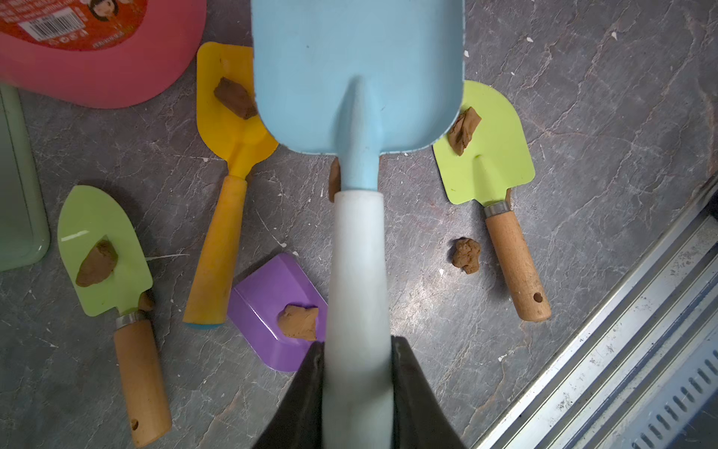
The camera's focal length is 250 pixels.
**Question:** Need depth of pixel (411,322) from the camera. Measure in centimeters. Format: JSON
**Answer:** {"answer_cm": 22.0}

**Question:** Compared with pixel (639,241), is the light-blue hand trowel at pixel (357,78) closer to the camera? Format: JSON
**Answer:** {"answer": true}

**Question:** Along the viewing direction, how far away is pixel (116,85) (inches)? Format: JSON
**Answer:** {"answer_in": 7.4}

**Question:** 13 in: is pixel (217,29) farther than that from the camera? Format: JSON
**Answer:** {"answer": false}

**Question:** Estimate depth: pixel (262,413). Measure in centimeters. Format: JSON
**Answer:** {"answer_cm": 21.6}

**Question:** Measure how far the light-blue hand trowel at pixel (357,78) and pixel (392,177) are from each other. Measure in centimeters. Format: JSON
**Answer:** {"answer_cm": 13.4}

